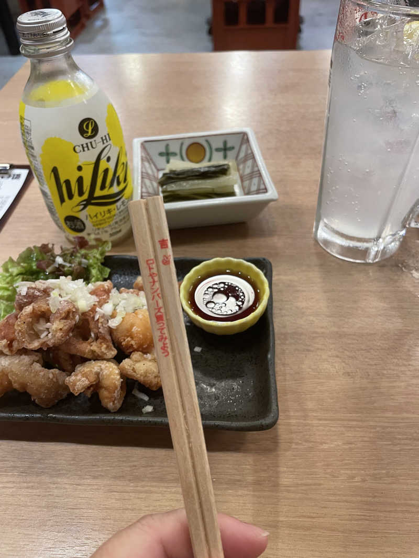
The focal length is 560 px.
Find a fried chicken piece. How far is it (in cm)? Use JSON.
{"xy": [44, 324], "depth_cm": 35.7}
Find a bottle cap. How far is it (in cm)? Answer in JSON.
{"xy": [43, 31], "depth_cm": 34.8}
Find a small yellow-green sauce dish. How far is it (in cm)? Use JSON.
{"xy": [224, 296], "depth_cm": 40.7}
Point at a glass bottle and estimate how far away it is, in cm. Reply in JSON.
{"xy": [72, 134], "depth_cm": 38.8}
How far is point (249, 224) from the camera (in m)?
0.49
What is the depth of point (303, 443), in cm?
34.1
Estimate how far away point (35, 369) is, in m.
0.34
